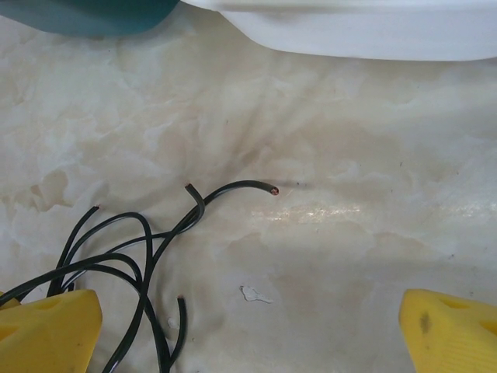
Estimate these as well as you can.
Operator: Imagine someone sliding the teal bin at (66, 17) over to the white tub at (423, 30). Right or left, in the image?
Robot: right
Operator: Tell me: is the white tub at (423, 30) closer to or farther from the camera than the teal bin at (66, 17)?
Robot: closer
